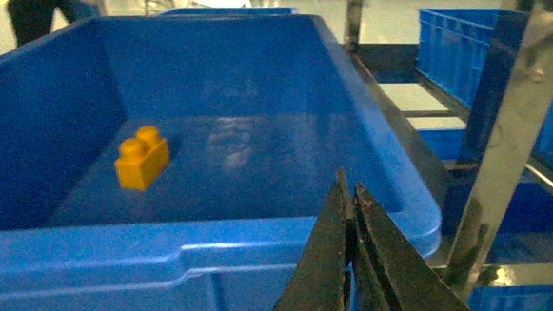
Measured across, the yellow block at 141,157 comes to 7.3cm.
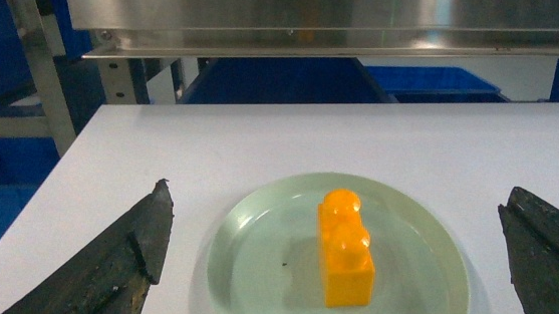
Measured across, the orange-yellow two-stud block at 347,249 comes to 3.5cm.
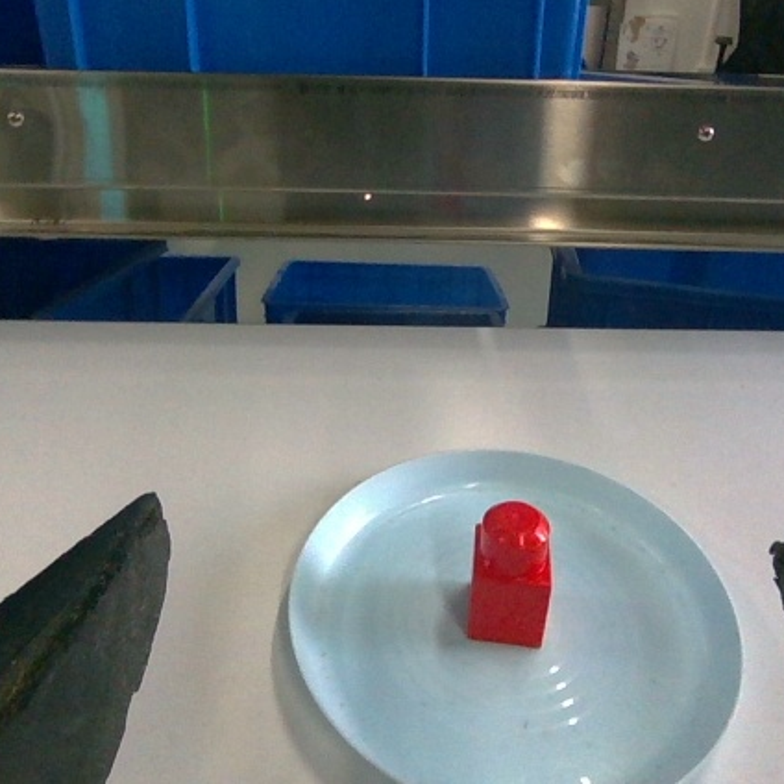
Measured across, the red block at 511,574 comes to 3.0cm.
